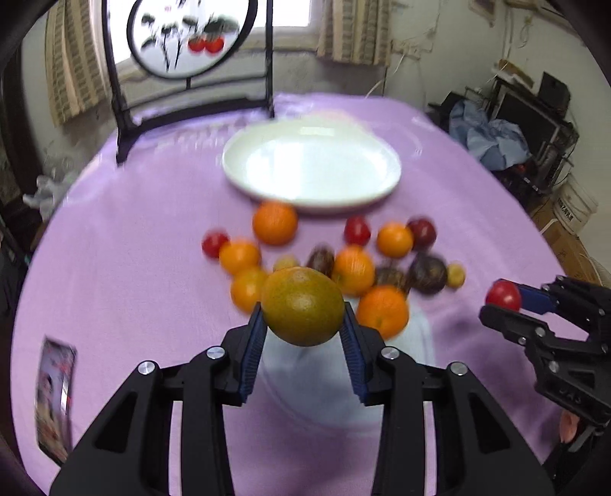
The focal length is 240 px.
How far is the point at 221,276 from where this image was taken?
0.218 m

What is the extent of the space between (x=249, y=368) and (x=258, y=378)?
0.110m

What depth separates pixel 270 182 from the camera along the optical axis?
303 mm

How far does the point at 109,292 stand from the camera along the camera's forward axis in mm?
192

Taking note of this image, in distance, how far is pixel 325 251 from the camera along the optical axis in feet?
0.645

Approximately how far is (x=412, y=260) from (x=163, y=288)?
0.866ft

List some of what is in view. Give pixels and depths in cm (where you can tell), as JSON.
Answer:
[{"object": "purple tablecloth", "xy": [126, 267], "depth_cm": 21.4}, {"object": "round painted panel", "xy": [191, 50]}, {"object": "phone", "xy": [55, 401]}, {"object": "greenish orange", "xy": [302, 294], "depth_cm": 9.6}, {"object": "empty white plate", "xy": [311, 168], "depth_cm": 32.7}]

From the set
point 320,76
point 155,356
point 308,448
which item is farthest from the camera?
point 320,76

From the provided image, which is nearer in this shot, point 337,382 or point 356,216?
point 337,382

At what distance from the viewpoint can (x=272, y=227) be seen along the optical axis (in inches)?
8.70

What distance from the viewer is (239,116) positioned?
1.498ft

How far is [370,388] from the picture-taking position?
6.1cm

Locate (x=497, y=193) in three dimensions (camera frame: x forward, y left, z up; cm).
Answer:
(34.0, -39.3, 11.7)

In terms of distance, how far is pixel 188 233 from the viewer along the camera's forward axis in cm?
24.9

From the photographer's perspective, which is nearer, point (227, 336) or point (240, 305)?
point (227, 336)

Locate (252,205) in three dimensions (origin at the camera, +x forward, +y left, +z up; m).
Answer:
(0.280, 0.060, 0.057)

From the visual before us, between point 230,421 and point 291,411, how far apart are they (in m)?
0.049

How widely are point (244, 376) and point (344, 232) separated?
0.200 m
